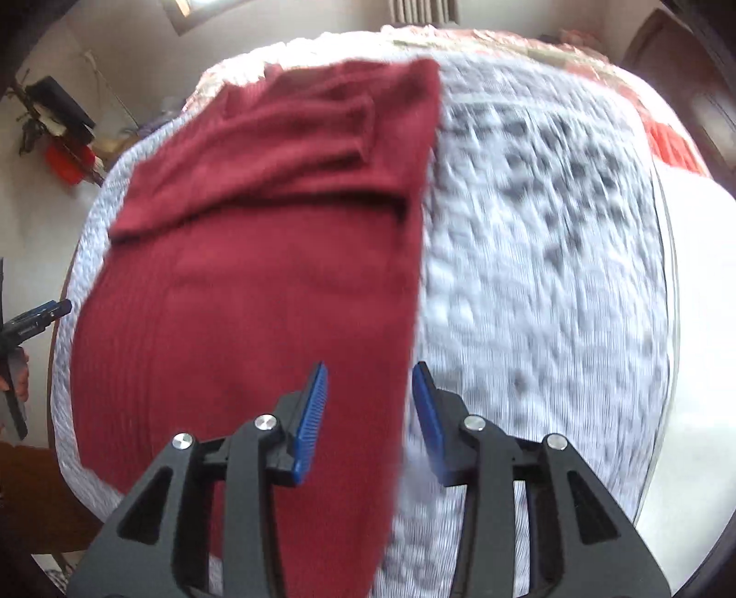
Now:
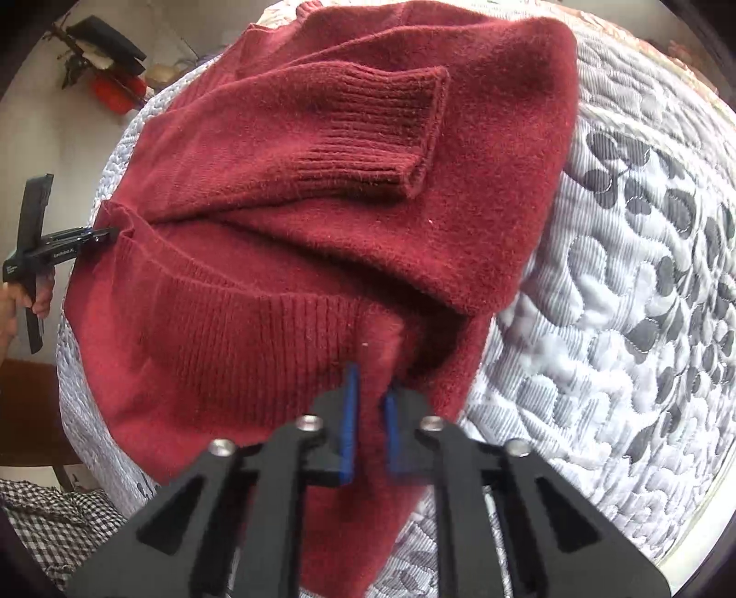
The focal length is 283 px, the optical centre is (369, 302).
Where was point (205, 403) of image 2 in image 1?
[249, 310]
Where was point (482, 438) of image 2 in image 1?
[440, 258]
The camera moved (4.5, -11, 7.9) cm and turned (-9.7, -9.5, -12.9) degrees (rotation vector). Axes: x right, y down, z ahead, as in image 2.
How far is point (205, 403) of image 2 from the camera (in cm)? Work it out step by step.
Same point in image 1: (249, 310)
Lens distortion: too large to triangulate
Depth by eye ~ 14.5 cm
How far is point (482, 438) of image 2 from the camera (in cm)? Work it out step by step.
Same point in image 1: (440, 258)
Lens distortion: too large to triangulate
Depth by eye ~ 10.8 cm
